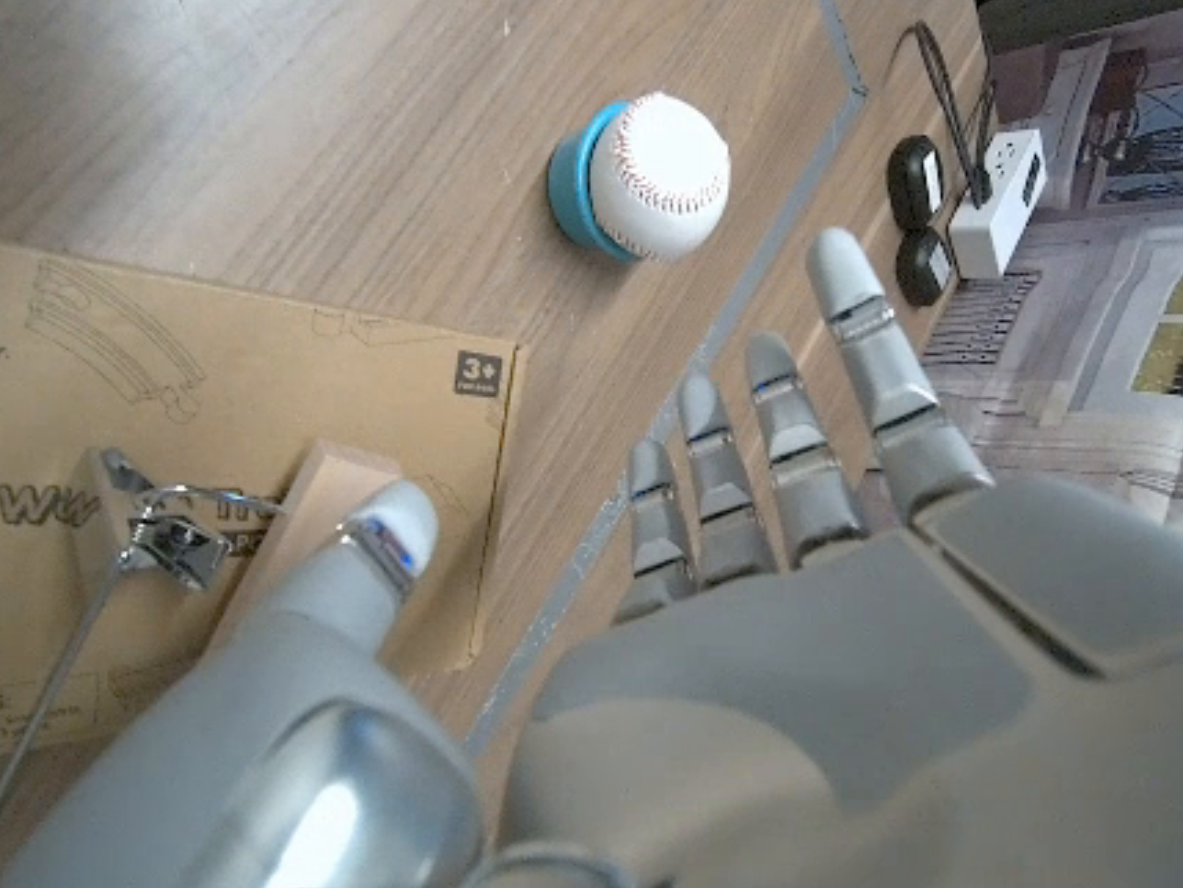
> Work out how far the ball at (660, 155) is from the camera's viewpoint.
28cm
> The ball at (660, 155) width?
7cm
